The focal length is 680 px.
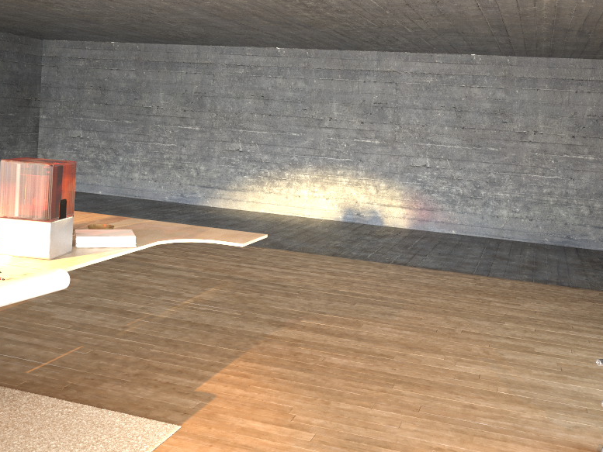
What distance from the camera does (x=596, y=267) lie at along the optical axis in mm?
8095

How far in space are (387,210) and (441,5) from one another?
192 inches

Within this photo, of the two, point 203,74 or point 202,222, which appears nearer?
point 202,222

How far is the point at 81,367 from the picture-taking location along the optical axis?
4.02 meters

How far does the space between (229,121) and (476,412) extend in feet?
26.0

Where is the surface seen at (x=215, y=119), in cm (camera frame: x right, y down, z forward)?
(-139, -172, 1097)

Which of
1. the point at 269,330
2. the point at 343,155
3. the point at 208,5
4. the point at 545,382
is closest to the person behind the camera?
the point at 545,382

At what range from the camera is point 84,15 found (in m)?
8.00

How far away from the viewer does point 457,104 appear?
31.7ft

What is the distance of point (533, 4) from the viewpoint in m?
5.31

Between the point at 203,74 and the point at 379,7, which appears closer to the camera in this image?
the point at 379,7

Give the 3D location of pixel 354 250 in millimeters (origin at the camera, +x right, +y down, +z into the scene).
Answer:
(631, 290, 8252)

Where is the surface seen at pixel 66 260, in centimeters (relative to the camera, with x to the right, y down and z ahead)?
(-111, 16, 334)

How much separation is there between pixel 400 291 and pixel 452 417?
2.52 m

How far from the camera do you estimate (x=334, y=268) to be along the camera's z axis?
6.87 meters

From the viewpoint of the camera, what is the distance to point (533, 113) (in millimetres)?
9340

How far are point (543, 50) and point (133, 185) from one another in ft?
22.6

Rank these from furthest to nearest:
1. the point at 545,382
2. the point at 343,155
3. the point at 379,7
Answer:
1. the point at 343,155
2. the point at 379,7
3. the point at 545,382

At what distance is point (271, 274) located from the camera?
6495mm

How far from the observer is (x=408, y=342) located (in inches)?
188

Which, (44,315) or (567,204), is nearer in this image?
(44,315)

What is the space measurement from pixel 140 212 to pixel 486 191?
5.02m

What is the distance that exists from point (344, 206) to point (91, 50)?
5165 millimetres
